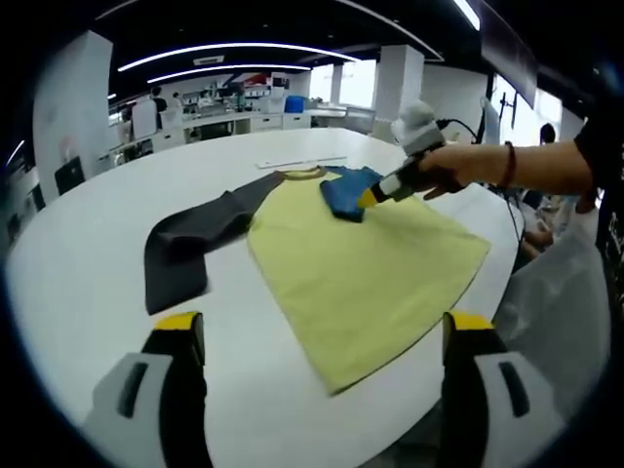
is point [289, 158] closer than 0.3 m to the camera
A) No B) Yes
A
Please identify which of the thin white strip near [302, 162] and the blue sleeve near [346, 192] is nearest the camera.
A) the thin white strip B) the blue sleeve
B
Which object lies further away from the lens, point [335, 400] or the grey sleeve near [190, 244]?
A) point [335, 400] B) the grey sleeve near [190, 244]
B
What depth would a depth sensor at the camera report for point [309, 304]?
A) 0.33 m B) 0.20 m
B
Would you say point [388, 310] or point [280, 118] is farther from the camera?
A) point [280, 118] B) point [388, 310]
A
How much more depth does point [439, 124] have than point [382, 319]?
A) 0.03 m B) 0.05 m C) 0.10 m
B
